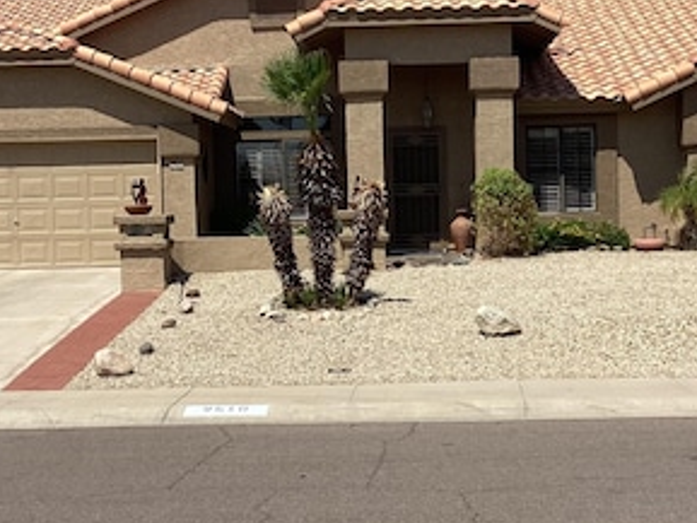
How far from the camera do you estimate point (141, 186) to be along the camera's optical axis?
2014cm

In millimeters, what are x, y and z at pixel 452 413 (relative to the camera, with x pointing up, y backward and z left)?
(-1340, -11356, -915)

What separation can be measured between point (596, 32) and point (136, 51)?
9.66m

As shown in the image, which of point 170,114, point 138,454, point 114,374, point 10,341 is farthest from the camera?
point 170,114

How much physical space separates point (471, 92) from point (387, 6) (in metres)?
2.25

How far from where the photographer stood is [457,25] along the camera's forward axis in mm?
22990

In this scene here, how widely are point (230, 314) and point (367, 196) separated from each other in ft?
7.90

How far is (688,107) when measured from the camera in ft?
78.2

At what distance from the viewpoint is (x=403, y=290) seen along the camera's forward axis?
1830 centimetres

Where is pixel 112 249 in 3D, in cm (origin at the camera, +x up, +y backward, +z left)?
(22, -2326, 425)

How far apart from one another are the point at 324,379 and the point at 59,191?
11456mm

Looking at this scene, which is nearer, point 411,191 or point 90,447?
point 90,447

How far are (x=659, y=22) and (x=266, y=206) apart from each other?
1432cm

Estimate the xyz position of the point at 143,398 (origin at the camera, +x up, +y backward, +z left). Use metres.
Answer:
(-1.31, -12.29, 1.95)

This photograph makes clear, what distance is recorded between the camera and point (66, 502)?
26.9 ft

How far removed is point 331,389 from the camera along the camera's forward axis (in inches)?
497

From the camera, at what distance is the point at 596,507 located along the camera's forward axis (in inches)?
304

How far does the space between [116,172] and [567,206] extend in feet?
28.0

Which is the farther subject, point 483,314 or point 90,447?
point 483,314

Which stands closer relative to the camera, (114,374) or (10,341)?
(114,374)

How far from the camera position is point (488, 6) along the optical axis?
74.5ft

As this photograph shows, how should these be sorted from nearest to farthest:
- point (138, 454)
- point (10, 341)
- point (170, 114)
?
1. point (138, 454)
2. point (10, 341)
3. point (170, 114)

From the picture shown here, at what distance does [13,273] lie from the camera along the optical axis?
2231cm
